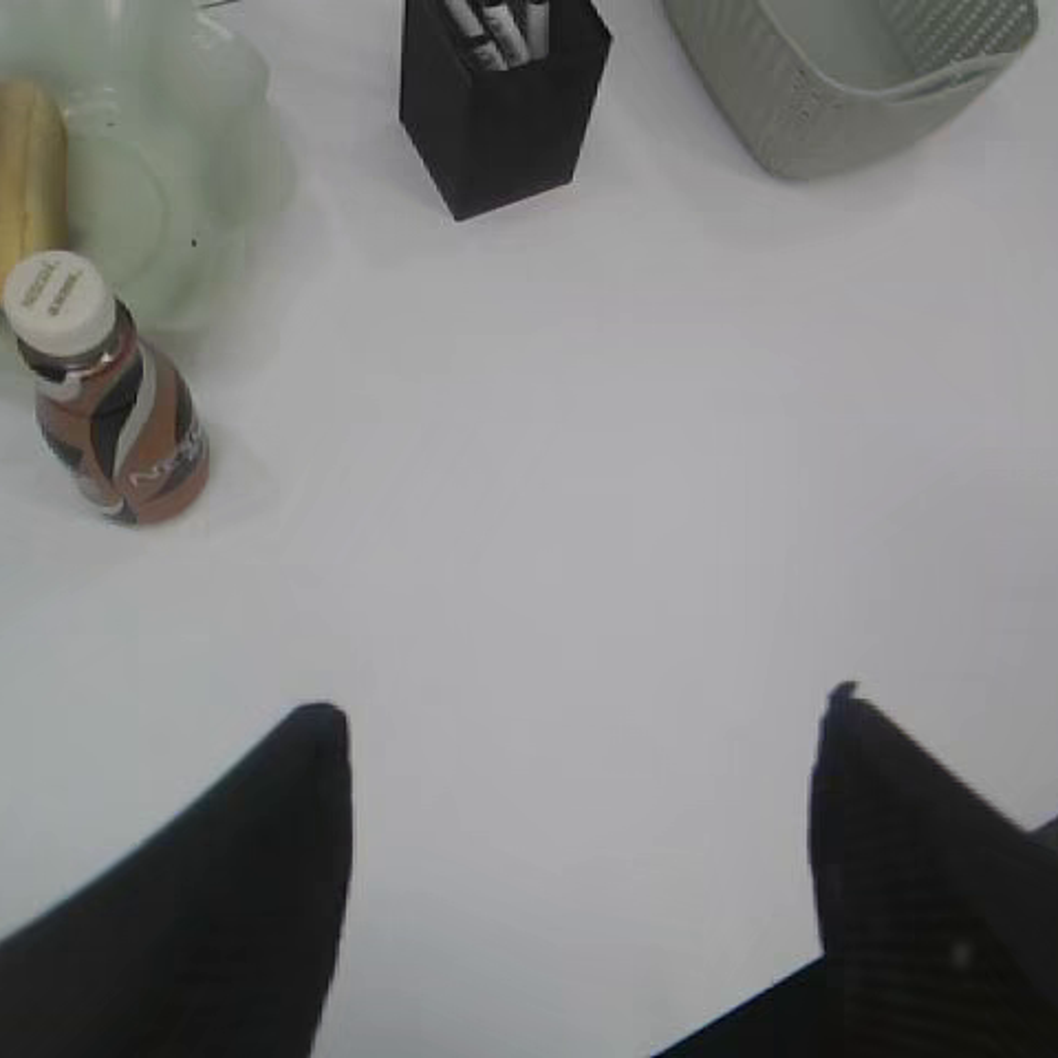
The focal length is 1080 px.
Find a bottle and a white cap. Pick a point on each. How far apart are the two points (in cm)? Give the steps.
Bottle: pixel (117, 419), depth: about 39.9 cm
White cap: pixel (60, 303), depth: about 34.6 cm
Gap across the image: about 3.4 cm
Depth gap = 39.9 - 34.6 = 5.3 cm
Total distance = sqrt(gap across the image^2 + depth gap^2) = sqrt(3.4^2 + 5.3^2) = 6.3 cm
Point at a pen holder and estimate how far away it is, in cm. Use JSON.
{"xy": [501, 133], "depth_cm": 52.1}
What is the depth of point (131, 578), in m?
0.483
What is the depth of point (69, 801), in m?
0.449
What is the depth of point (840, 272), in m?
0.608
